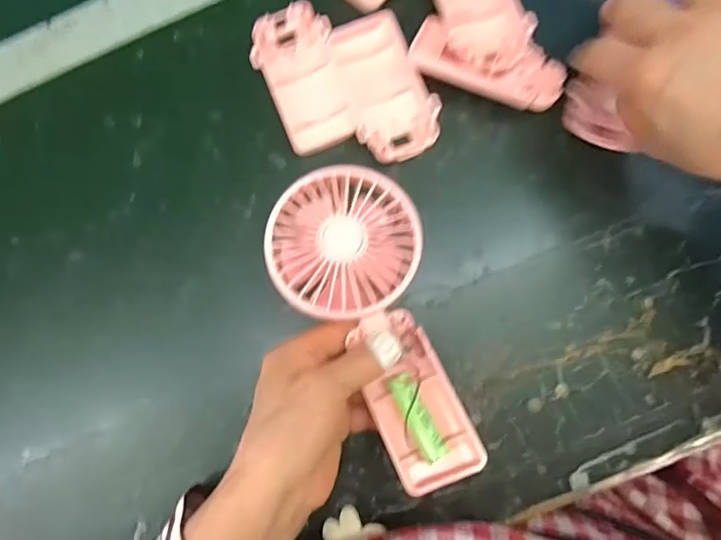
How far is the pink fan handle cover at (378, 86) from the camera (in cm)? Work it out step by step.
Edges: (360, 18), (413, 158)
Actual size ≈ 9.9 cm
Apparent size = √((413 - 360)² + (158 - 18)²) = 150 px
Focal length ≈ 470 px
Depth = focal length · actual size / apparent size = 470 · 9.9 / 150 = 31.0 cm
